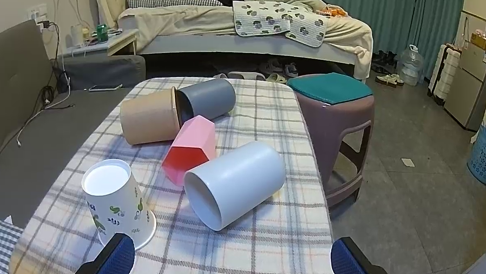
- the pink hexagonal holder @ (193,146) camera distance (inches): 11.5
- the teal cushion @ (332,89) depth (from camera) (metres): 0.716
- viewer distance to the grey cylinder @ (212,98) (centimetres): 41.8
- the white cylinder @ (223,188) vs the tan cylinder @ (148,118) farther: tan cylinder
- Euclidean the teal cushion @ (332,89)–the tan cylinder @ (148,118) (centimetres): 59.0
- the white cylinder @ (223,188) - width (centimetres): 6.5
